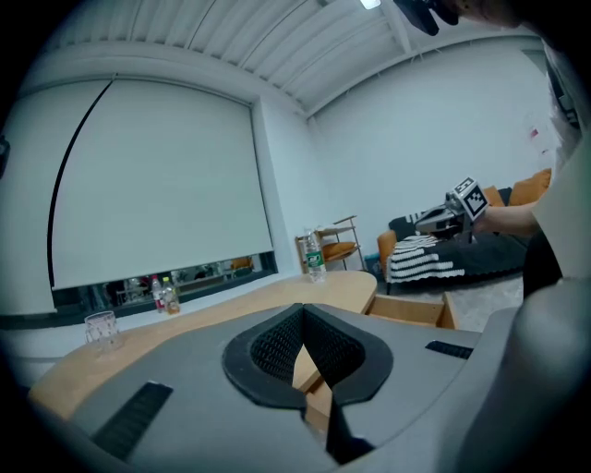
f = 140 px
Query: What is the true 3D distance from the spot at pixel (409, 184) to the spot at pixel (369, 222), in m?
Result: 0.7 m
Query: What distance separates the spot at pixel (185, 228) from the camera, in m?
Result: I'd say 0.8 m.
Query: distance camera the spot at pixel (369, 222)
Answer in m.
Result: 1.7 m, roughly.
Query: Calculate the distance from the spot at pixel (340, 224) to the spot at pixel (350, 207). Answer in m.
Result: I'd say 0.3 m.
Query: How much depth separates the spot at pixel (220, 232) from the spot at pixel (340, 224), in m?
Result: Around 0.8 m, I think.
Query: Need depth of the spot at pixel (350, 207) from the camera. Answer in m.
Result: I'd say 1.8 m.
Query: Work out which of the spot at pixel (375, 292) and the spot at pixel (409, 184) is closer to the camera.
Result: The nearer one is the spot at pixel (375, 292).
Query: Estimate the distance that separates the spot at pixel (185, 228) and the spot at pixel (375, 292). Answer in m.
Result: Roughly 1.1 m in a straight line.
